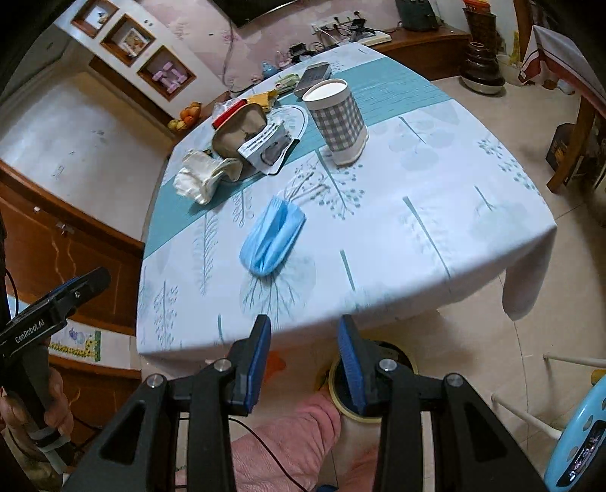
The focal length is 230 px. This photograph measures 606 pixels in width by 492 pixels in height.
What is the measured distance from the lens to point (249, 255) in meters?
0.243

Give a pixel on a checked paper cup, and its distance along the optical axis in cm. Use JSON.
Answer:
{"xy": [338, 121], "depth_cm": 21.1}

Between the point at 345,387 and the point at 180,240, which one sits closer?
the point at 180,240

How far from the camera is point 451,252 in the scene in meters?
0.173

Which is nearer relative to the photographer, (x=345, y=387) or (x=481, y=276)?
(x=481, y=276)

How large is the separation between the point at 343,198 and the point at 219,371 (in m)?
0.216

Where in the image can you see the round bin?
[399, 354]

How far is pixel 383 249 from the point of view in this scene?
0.669 feet

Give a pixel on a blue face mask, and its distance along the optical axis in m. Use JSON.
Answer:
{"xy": [273, 236], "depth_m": 0.244}

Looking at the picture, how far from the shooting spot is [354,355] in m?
0.086

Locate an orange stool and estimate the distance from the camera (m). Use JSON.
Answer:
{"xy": [276, 363], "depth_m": 0.858}

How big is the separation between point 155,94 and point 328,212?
1.770 m

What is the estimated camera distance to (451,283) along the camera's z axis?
173 mm

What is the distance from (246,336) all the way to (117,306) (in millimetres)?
2099

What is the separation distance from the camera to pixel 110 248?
5.345ft

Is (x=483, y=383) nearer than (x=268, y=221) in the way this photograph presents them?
No

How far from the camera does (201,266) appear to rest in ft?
1.041

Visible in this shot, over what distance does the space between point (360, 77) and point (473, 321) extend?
0.799m

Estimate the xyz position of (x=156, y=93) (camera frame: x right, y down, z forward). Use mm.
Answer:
(-1049, -1187, 1065)

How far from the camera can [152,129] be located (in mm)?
2285

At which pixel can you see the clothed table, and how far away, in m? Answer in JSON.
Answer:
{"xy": [435, 211], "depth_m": 0.190}

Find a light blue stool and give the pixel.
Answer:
[583,427]

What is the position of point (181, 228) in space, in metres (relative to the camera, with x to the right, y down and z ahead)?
(-0.226, -0.058, 0.384)
